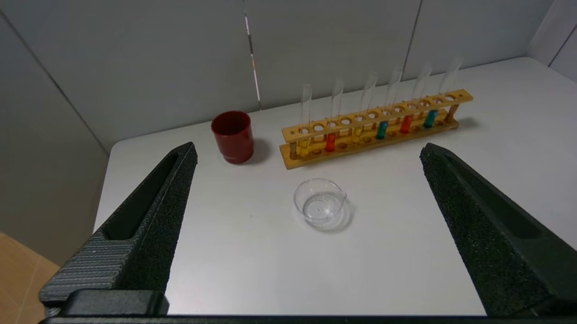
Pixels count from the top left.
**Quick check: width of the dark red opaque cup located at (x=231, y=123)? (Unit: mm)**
75mm

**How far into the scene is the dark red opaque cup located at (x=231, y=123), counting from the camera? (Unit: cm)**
62.7cm

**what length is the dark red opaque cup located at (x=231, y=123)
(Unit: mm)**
111mm

